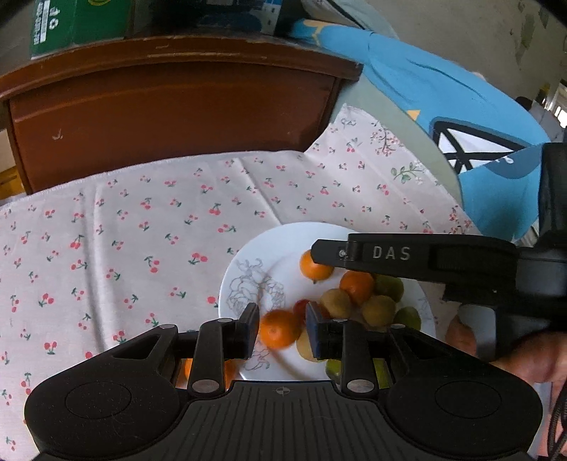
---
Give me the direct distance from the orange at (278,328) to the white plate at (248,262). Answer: 7.4cm
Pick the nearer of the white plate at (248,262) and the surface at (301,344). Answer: the surface at (301,344)
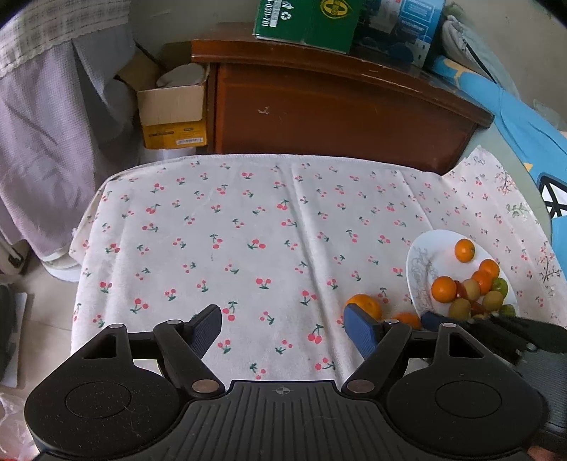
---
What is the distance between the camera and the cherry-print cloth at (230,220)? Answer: 28.9cm
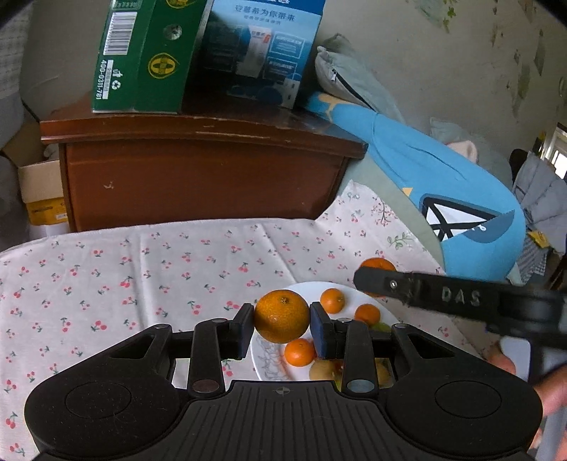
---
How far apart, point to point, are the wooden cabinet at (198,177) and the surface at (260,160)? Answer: 9.3cm
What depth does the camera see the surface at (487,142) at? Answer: 109.3cm
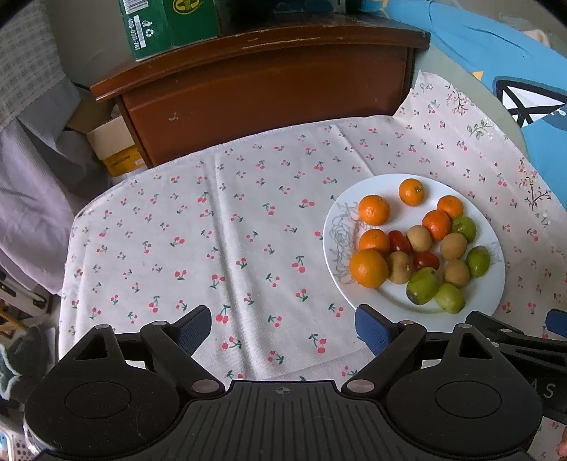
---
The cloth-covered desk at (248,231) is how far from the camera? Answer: 28.5cm
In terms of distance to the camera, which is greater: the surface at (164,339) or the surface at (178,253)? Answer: the surface at (178,253)
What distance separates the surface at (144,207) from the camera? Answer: 32.5cm
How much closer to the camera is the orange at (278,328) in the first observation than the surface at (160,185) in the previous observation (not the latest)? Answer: 15.2cm
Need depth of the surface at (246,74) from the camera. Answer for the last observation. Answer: 30.0cm
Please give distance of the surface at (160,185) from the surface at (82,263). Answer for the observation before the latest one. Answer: 15.1cm
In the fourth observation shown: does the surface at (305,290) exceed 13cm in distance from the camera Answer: yep
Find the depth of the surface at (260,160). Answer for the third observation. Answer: 37.3cm
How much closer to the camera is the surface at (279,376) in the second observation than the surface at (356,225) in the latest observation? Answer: 7.4cm
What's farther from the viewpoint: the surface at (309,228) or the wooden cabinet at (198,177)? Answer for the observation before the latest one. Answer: the surface at (309,228)
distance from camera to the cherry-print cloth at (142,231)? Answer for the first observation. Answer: 23.5cm
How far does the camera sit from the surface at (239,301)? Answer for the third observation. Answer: 30.6cm
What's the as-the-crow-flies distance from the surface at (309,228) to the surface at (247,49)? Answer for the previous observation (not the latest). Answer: 40.1cm
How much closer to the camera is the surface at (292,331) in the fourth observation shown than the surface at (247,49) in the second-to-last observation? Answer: 22.0cm
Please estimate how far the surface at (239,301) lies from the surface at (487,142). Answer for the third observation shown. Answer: 159.1cm
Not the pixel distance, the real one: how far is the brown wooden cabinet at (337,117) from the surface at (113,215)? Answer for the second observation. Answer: 32.0cm
